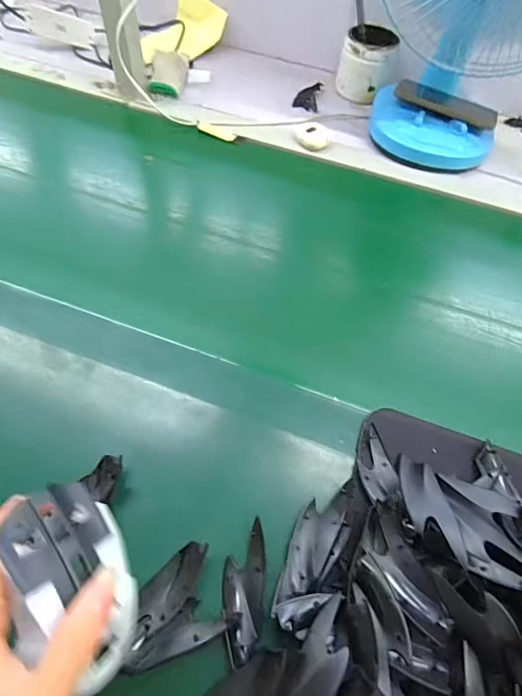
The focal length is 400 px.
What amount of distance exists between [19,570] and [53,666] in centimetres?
4.7

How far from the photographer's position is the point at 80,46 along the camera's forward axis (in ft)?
2.52

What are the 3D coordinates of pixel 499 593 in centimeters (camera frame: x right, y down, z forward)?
(18.7, 19.4, 31.6)

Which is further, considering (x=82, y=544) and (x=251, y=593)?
(x=251, y=593)

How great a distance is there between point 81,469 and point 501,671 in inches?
14.49

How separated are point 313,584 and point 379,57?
0.78 metres

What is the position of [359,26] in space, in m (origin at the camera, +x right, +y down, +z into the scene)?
(0.172, -0.565, 0.705)

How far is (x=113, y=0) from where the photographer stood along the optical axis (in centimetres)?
57.5

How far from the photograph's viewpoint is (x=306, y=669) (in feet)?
0.96

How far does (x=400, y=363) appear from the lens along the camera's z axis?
79.2 cm

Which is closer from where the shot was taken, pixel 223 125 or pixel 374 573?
pixel 374 573

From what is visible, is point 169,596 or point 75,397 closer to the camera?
point 169,596

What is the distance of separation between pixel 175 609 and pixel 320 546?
0.13 m

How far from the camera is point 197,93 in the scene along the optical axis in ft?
2.36

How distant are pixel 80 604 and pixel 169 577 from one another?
137 mm

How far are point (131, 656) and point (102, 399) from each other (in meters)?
0.22

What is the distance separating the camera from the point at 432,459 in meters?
0.39

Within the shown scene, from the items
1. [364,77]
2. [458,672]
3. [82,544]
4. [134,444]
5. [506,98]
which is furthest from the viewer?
[506,98]

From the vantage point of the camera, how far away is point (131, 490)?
37.5 cm

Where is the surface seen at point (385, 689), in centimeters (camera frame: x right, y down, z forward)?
(8.7, 23.8, 28.1)

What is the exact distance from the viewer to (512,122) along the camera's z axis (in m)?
0.73

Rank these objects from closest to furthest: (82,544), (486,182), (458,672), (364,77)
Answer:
(82,544)
(458,672)
(486,182)
(364,77)

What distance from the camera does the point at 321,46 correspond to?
75.6 cm
